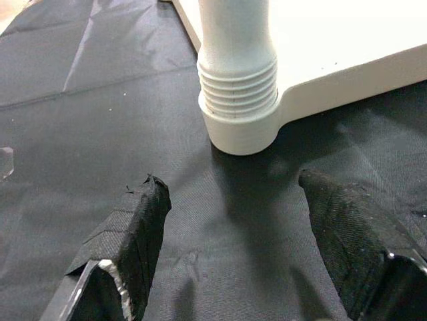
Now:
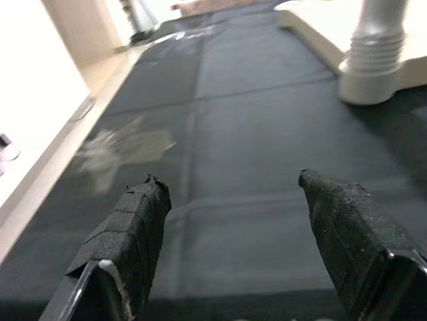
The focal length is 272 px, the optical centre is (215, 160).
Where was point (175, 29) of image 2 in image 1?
out of view
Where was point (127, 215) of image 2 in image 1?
on the gripper
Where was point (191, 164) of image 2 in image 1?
[31, 201]
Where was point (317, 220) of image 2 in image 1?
on the gripper
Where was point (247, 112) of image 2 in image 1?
[120, 111]
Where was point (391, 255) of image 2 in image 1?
on the gripper
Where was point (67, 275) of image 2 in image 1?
on the gripper
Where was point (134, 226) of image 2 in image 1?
on the gripper
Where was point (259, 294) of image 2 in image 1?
out of view
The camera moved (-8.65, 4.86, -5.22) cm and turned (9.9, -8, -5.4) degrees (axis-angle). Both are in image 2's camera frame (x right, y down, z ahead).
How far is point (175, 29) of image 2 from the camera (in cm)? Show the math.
In image 1: out of view, so can't triangulate
Depth ≈ 69.0 cm
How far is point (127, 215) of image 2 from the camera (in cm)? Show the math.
In image 1: it moves with the camera, so can't triangulate
Depth ≈ 7.4 cm
